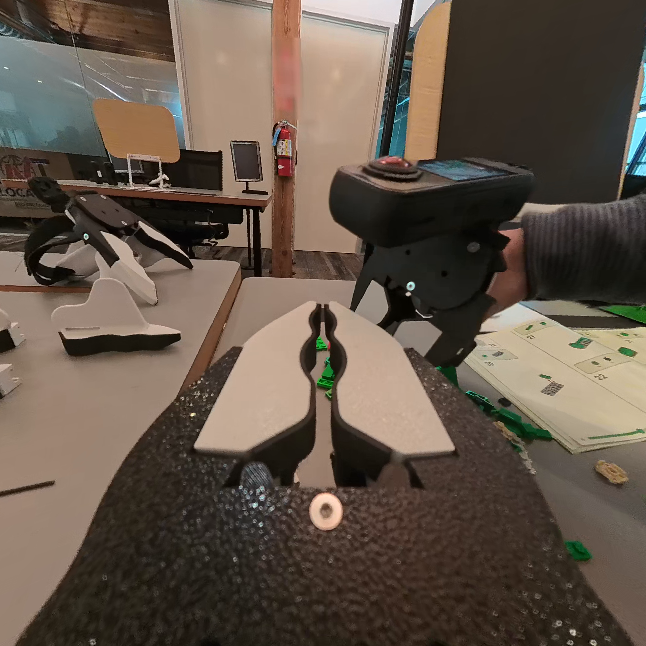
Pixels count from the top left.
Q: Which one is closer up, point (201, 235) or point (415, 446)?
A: Point (415, 446).
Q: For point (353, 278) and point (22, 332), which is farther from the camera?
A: Point (353, 278).
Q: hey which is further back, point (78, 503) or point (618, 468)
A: Point (618, 468).
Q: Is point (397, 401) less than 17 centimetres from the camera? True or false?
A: True.
